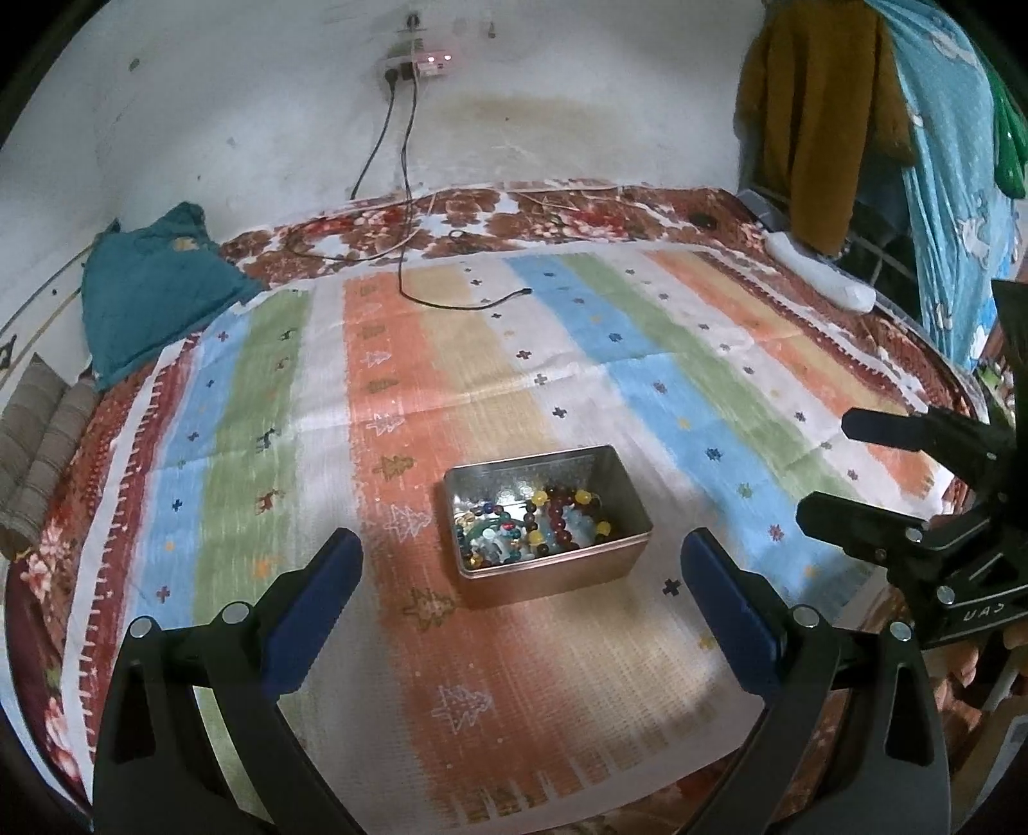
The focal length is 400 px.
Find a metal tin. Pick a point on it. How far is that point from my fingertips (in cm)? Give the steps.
Where the fingertips would meet: at (520, 527), depth ≈ 13.1 cm
Metal tin: at (508, 482), depth ≈ 32.6 cm
Forward = object depth − fingertip depth = 32.6 − 13.1 = 19.5 cm
Right of the fingertips ≈ -1.1 cm
Down from the fingertips ≈ 1.3 cm
Total distance = √(forward² + right² + down²) = √(19.5² + (-1.1)² + 1.3²) = 19.6 cm
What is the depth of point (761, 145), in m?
0.93
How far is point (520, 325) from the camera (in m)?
0.57
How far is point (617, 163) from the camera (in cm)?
101.4
